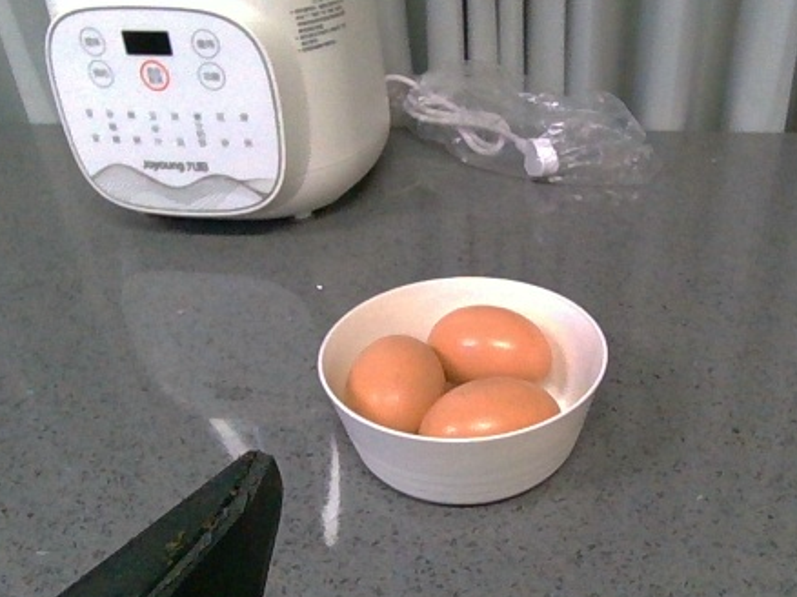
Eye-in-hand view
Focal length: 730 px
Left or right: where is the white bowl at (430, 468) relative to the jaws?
Left.
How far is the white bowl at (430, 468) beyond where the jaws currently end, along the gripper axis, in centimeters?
12.6cm.
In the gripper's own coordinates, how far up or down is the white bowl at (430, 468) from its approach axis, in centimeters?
11.4cm down.
